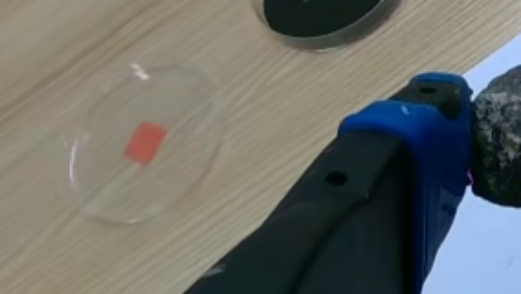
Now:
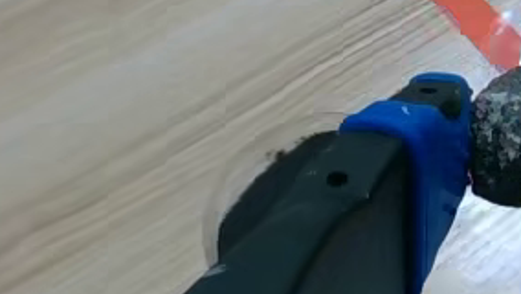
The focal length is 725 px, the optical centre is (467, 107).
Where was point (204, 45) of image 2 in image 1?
out of view
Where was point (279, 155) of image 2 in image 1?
out of view
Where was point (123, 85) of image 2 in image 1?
out of view
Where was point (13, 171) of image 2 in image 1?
out of view
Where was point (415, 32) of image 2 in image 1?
out of view
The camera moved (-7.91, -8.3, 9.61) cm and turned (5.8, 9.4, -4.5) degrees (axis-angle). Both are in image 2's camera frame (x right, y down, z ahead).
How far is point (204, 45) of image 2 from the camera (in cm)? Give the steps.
Same point in image 1: out of view, so can't triangulate
Estimated depth ≈ 34.6 cm
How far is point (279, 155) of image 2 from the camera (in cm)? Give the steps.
Same point in image 1: out of view, so can't triangulate
Estimated depth ≈ 30.6 cm
